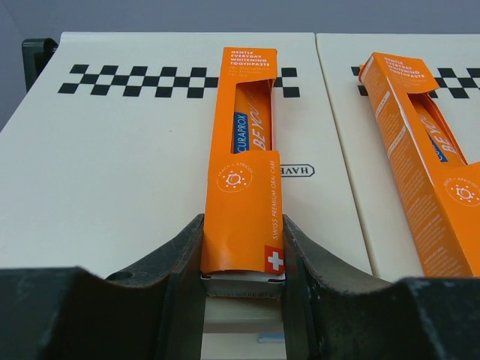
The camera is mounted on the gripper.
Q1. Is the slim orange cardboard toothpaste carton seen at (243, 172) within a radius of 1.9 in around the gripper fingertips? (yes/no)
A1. Yes

